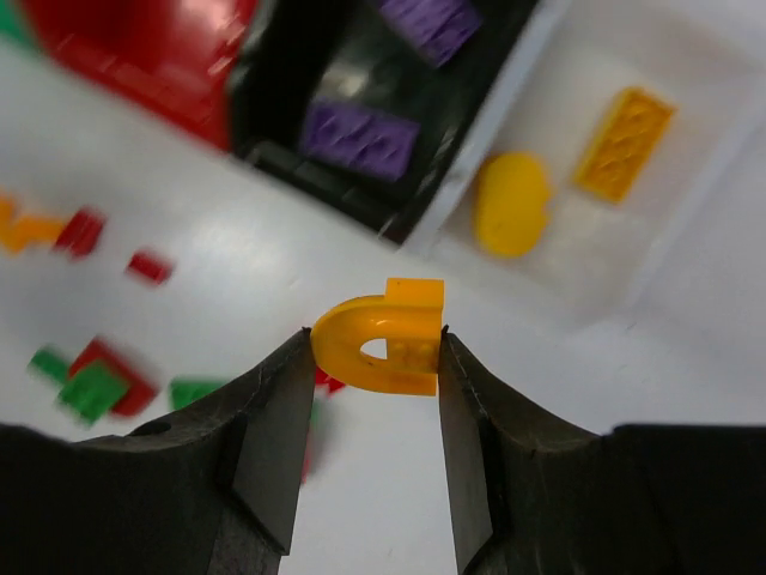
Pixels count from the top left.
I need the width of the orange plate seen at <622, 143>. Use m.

0.035 m

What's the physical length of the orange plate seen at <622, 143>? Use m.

0.067 m

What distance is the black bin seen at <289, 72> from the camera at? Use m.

0.266 m

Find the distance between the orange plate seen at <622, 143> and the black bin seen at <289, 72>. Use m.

0.204 m

